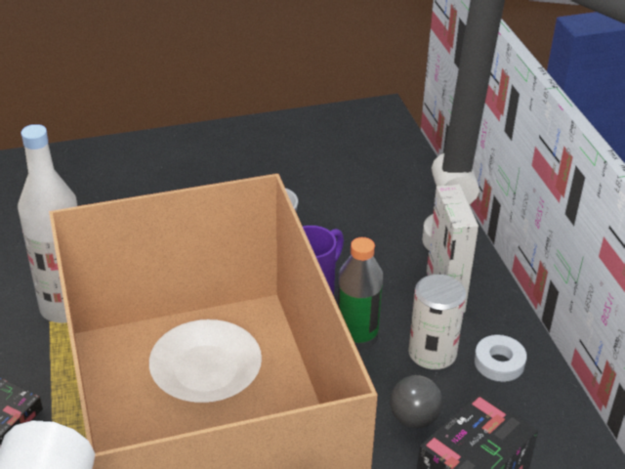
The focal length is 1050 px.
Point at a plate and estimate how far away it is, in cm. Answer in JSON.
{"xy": [205, 361], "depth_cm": 142.8}
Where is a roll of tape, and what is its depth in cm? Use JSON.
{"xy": [496, 366], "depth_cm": 141.4}
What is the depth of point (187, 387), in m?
1.392
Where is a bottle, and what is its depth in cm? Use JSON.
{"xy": [38, 221], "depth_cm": 136.9}
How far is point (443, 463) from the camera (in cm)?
119.3
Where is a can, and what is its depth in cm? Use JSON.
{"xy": [437, 321], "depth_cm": 137.0}
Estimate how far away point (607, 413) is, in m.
1.483
